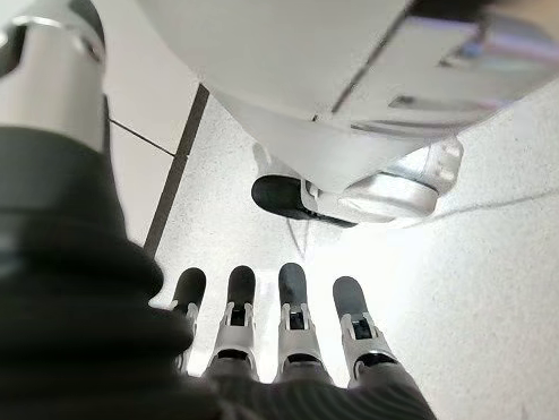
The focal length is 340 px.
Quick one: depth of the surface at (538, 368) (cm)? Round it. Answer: 55
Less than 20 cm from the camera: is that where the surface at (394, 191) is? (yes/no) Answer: no
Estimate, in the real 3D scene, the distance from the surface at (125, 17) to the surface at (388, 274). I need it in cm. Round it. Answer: 52
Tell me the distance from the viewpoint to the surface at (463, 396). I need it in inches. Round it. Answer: 22
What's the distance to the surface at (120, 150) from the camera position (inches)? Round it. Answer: 16
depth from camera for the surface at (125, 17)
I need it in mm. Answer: 347
